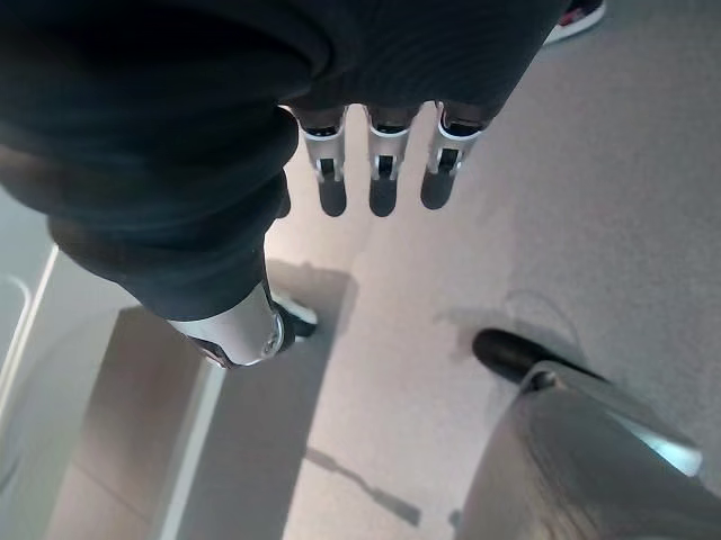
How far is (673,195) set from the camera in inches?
19.61

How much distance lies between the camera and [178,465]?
68.3 cm

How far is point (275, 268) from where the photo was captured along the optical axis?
72.8cm

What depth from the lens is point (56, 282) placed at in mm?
189

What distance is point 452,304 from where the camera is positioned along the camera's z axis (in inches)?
22.83

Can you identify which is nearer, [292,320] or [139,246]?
[139,246]

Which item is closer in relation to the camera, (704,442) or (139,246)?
(139,246)

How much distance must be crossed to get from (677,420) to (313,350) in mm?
530

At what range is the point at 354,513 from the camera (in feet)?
1.89

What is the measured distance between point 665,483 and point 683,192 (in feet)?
1.72

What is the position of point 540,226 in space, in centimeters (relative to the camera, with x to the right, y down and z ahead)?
(30.4, -9.3, 55.4)

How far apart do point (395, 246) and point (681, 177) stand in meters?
0.41

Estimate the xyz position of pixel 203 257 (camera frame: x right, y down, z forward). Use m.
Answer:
(-0.027, -0.006, 0.069)

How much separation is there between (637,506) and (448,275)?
1.548 ft

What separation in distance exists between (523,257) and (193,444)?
0.69 metres

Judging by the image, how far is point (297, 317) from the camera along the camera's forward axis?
616 mm

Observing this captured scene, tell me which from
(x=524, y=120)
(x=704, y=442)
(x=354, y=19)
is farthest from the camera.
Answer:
(x=524, y=120)

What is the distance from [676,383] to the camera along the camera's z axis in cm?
46.4

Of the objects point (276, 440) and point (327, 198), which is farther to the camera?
point (276, 440)

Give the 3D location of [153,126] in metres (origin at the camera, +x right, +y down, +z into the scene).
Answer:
(-0.024, -0.021, 0.046)

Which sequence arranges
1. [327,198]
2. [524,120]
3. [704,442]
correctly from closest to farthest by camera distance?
[327,198] → [704,442] → [524,120]

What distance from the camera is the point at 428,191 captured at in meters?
0.23

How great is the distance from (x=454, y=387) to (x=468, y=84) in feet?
1.81
